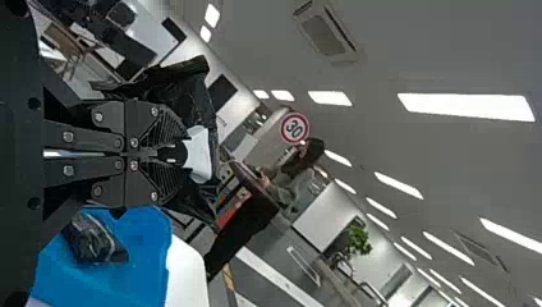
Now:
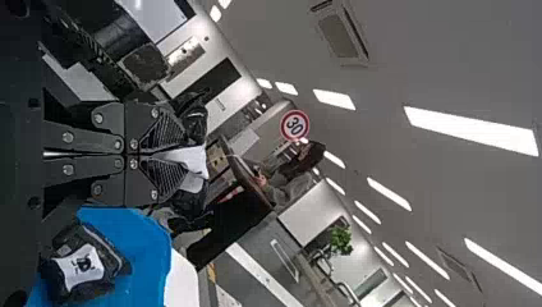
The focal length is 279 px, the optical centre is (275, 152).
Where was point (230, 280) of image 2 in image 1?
[249, 287]
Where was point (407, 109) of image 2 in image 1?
[401, 96]
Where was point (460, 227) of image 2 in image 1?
[472, 208]
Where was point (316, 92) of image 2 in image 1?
[311, 94]
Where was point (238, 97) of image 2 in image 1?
[238, 113]
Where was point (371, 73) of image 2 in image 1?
[360, 66]
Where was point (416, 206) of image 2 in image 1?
[426, 194]
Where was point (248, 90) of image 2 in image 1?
[247, 103]
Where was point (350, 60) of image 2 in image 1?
[338, 57]
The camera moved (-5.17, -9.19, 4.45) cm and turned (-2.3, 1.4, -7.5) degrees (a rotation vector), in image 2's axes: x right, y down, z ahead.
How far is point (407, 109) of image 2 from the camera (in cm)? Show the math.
Same point in image 1: (401, 96)
Lens distortion: small
Without the rotation = (401, 96) rotated by (2.3, -1.4, 7.5) degrees = (401, 101)
Disparity in y = 101 - 109 = -8 px, too small to triangulate
Estimated depth ≈ 302.5 cm
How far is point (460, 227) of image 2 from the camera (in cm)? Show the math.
Same point in image 1: (472, 208)
Lens distortion: small
Without the rotation = (472, 208) rotated by (2.3, -1.4, 7.5) degrees = (452, 220)
Disparity in x = 452 - 460 = -8 px, too small to triangulate
Estimated depth ≈ 398.0 cm
